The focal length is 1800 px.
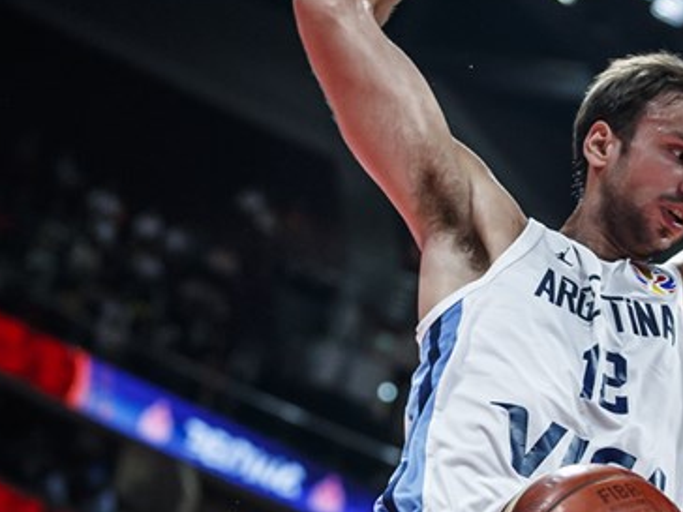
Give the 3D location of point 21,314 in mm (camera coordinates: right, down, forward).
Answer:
(-3427, 628, 19441)

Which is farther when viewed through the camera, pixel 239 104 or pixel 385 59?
pixel 239 104

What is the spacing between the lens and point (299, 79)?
2515cm

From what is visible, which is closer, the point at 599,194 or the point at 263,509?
the point at 599,194

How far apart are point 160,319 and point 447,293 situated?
18345mm

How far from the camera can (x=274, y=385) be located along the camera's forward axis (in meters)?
21.5

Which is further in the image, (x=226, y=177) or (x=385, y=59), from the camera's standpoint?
(x=226, y=177)

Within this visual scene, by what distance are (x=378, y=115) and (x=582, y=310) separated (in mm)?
531

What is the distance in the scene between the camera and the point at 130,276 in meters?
21.9

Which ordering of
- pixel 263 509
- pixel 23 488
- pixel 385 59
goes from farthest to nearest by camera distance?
1. pixel 263 509
2. pixel 23 488
3. pixel 385 59

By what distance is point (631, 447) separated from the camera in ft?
10.7

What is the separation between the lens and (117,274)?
21836 millimetres

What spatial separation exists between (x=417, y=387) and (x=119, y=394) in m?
16.4

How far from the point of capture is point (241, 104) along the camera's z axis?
2481cm

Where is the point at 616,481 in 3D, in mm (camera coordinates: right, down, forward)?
(452, 370, 2940)

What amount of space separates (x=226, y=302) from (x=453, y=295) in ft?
63.7

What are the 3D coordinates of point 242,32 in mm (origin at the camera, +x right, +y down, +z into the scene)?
(-1355, -3073, 25163)

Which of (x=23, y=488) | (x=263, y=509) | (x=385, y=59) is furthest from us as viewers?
(x=263, y=509)

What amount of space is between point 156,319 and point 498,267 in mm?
18318

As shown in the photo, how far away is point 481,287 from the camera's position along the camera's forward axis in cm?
334

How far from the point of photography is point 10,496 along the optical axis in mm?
18801

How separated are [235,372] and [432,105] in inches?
715

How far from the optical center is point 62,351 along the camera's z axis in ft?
63.2
